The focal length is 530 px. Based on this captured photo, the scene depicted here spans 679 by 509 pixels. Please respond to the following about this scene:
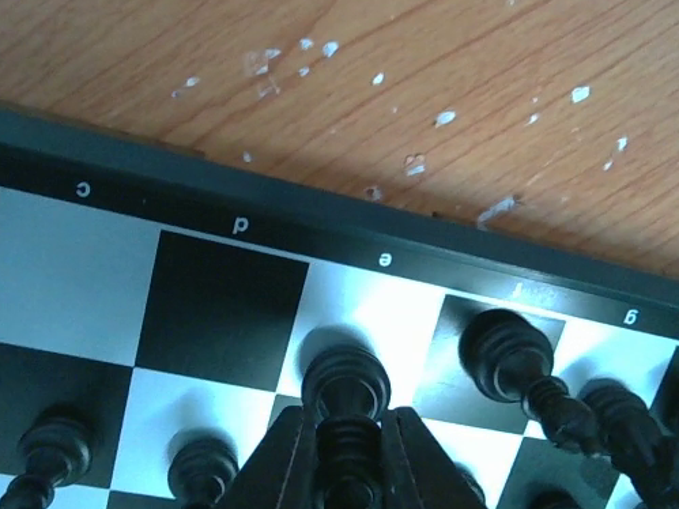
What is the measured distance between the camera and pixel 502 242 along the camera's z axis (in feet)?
0.395

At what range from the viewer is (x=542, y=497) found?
0.139 meters

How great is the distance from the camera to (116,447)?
120mm

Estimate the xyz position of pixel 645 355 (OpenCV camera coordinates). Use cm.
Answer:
(7.6, 2.5, 13.2)

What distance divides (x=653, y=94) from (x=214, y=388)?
129 millimetres

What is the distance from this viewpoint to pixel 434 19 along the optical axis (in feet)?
0.395

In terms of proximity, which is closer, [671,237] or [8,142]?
[8,142]

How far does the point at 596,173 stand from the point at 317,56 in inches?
3.01

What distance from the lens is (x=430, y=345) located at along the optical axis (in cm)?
12.3

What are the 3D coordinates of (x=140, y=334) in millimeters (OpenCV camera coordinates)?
(-42, 17, 114)

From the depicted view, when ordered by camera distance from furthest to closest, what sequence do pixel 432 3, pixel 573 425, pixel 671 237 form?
pixel 671 237 > pixel 432 3 > pixel 573 425

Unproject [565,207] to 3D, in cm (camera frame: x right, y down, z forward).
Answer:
(5.8, -1.2, 13.7)

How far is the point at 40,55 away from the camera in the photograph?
0.112m

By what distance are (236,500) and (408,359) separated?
0.220ft

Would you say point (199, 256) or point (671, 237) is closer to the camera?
point (199, 256)

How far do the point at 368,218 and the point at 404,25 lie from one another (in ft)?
0.150

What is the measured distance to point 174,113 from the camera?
0.119 metres

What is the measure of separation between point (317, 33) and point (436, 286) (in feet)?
0.206

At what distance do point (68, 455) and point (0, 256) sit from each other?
0.142ft

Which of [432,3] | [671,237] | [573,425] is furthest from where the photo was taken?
[671,237]

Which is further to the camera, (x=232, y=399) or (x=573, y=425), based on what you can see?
(x=232, y=399)

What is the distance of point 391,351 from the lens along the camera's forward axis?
122 millimetres

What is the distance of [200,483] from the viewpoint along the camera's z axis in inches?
4.50
